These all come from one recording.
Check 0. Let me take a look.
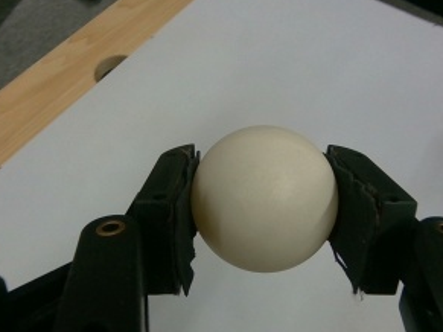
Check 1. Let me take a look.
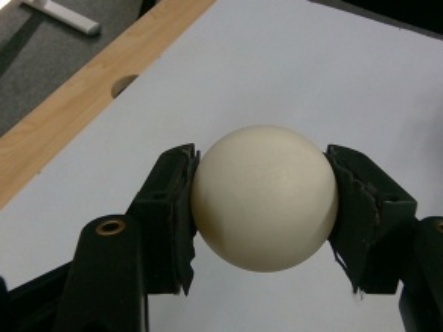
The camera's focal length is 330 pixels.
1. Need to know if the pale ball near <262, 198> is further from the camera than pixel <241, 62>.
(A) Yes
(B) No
(B) No
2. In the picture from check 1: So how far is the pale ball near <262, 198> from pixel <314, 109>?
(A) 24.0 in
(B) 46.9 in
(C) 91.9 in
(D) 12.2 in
(D) 12.2 in
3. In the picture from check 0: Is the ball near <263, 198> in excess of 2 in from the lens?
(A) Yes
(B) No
(A) Yes
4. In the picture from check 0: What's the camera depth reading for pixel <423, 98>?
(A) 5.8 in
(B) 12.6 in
(B) 12.6 in
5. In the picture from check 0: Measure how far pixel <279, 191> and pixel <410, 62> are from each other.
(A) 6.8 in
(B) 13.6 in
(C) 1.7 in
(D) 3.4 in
(B) 13.6 in
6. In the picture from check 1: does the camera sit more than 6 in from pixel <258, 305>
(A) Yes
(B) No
(A) Yes
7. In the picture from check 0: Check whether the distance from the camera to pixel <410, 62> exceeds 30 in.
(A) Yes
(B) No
(B) No
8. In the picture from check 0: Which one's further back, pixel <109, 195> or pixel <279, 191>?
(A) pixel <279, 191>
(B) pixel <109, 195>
(B) pixel <109, 195>
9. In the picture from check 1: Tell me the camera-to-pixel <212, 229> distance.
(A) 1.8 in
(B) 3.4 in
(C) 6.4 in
(B) 3.4 in
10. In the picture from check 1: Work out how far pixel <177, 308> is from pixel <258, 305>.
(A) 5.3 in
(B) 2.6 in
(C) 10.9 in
(B) 2.6 in
